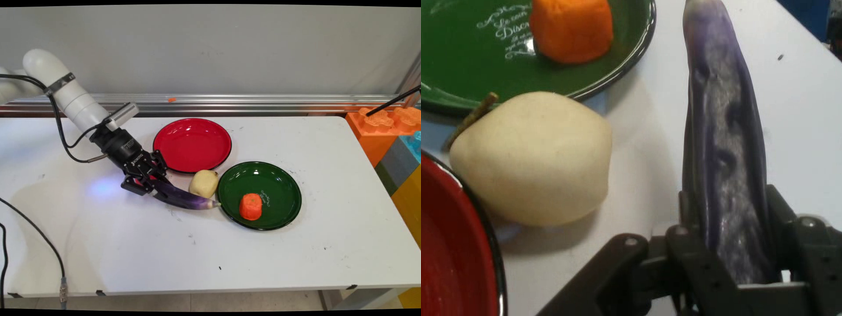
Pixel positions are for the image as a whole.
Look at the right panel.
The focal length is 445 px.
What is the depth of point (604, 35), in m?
0.345
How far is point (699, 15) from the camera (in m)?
0.198
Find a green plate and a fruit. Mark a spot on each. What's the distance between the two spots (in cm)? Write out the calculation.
Green plate: pixel (631, 43), depth ≈ 34.1 cm
Fruit: pixel (532, 157), depth ≈ 22.8 cm
Gap in the image plane ≈ 9.4 cm
Depth gap = 34.1 - 22.8 = 11.3 cm
Straight-line distance = sqrt(gap in the image plane^2 + depth gap^2) = sqrt(9.4^2 + 11.3^2) = 14.7 cm
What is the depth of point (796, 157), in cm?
31.7
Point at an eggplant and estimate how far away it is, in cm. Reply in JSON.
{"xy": [724, 147], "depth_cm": 17.5}
